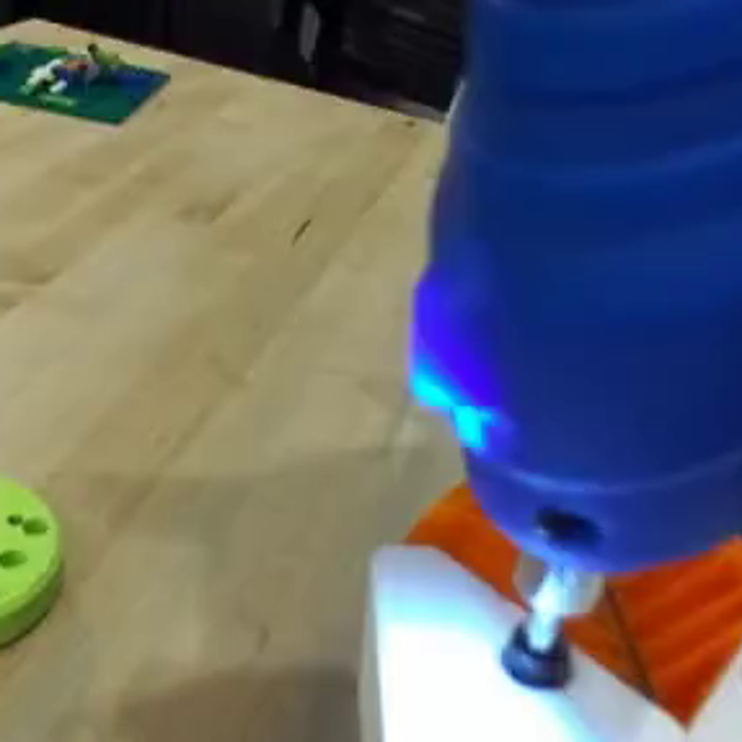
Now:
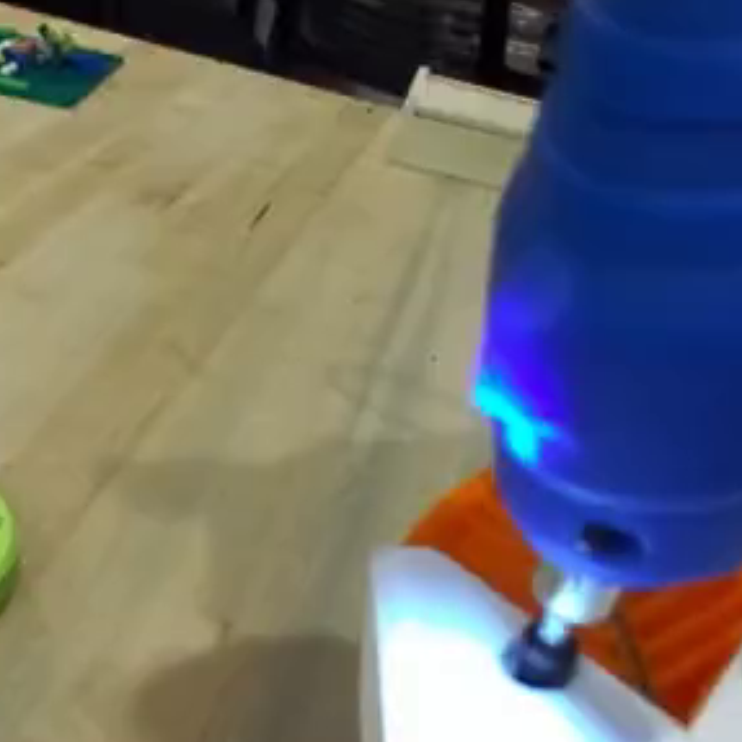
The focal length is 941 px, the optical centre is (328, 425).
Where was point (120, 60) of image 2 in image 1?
[166, 78]
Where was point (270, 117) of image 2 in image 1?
[313, 132]
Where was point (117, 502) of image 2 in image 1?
[160, 509]
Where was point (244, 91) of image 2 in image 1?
[287, 106]
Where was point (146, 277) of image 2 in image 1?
[189, 290]
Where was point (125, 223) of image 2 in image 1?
[170, 237]
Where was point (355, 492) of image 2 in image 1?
[393, 503]
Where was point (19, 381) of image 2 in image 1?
[66, 391]
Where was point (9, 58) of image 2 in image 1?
[58, 76]
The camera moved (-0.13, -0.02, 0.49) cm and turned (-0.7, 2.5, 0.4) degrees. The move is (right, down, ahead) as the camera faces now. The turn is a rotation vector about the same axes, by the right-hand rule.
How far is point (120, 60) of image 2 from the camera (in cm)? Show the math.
In image 1: (166, 78)
Lens distortion: small
With the camera's turn undone = (166, 78) rotated by (0.7, -2.5, -0.4) degrees = (120, 63)
Shift in y = 63 - 60 = 3 px, too small to triangulate
Depth ≈ 90.6 cm
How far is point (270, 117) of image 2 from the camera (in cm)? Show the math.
In image 1: (313, 132)
Lens distortion: small
With the camera's turn undone = (313, 132) rotated by (0.7, -2.5, -0.4) degrees = (270, 119)
Shift in y = 119 - 117 = 2 px, too small to triangulate
Depth ≈ 85.3 cm
